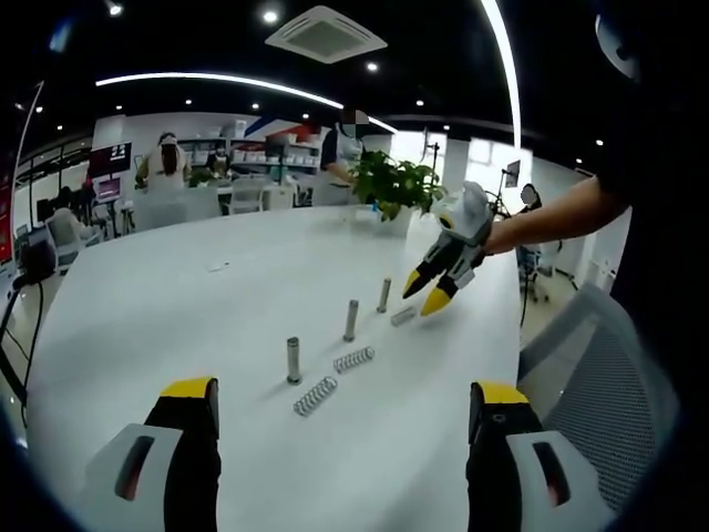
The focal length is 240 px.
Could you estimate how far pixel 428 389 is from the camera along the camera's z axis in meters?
0.231

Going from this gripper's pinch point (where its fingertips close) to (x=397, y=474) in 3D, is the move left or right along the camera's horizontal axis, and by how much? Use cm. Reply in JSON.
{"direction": "right", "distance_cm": 3.5}

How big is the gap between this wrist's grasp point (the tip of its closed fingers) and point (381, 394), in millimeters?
131

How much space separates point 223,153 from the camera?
12.043 ft

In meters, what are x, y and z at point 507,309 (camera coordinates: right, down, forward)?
(0.340, 0.074, 0.420)

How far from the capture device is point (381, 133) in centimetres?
509.9

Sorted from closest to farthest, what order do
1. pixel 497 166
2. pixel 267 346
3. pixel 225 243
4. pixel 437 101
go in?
pixel 267 346 → pixel 225 243 → pixel 437 101 → pixel 497 166

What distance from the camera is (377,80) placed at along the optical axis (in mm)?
3057

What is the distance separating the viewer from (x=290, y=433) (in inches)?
6.64

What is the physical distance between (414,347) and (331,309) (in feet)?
0.470

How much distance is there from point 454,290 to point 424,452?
22.5 cm

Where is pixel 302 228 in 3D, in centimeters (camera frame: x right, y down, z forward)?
(-18.1, -17.7, 86.5)

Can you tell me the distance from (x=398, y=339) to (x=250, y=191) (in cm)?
294.6

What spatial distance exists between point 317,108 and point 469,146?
351.1cm

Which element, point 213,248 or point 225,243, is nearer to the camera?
point 213,248

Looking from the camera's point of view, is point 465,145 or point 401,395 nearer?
point 401,395

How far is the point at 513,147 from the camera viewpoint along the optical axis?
3472mm

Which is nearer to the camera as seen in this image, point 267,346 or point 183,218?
point 267,346

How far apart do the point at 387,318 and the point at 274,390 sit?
0.209 m

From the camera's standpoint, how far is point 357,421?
7.50 inches

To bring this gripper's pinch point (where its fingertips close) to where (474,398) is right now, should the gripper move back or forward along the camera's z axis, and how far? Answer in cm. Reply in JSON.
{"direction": "back", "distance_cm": 2.9}

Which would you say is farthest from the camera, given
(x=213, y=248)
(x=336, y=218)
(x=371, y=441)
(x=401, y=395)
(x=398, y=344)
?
(x=336, y=218)

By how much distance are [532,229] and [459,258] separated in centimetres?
14.0

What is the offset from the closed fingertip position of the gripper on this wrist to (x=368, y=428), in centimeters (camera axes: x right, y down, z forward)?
(1.3, 8.3, 6.9)

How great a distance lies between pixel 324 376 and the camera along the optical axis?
241 mm

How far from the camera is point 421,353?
0.955ft

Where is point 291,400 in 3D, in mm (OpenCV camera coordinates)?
(-58, 124, 205)
